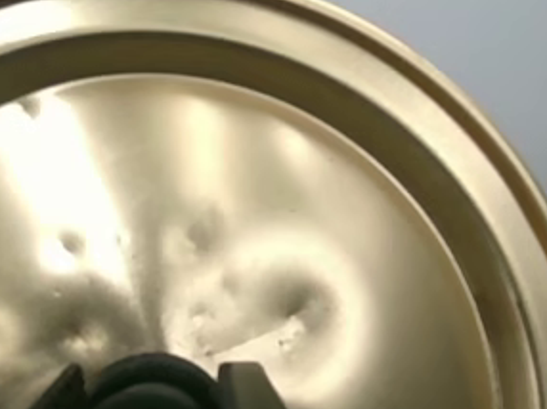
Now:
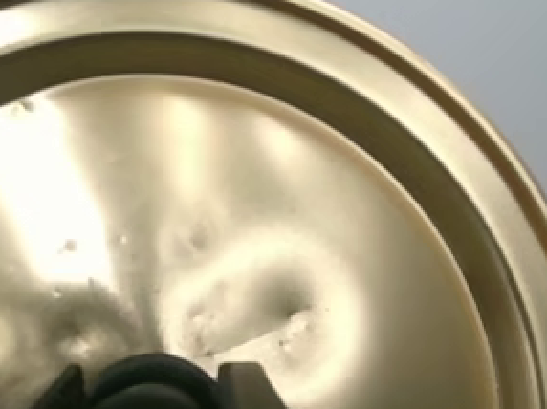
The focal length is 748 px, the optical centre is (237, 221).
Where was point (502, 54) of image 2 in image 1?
[487, 75]
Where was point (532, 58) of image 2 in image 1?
[518, 80]
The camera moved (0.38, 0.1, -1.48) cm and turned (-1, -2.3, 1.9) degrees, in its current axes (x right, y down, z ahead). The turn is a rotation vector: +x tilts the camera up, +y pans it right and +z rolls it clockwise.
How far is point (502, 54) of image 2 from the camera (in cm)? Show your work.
Match in image 1: (487, 75)
Lens distortion: small
Corrected for the turn = (487, 75) rotated by (1, 2.3, -1.9) degrees = (517, 50)
Shift in x = 517 - 502 = 15 px
Pixels from centre = 517 - 237 = 280 px
Depth = (focal length * move right - pixels from centre * move ahead) / shift = (748 * 0.38 - 280 * (-1.48)) / 15 = (284.24 - (-414.4)) / 15 = 698.64 / 15 = 46.6 cm
